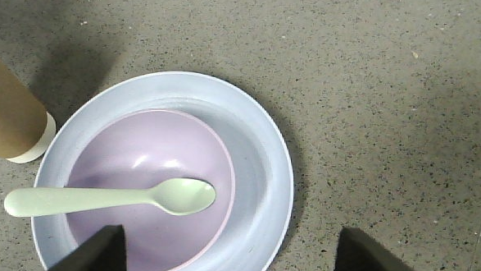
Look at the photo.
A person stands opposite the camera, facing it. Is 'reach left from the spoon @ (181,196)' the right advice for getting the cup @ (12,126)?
no
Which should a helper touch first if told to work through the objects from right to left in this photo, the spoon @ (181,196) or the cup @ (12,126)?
the spoon
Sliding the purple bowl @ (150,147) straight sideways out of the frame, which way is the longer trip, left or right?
right
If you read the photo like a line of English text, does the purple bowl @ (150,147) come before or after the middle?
before
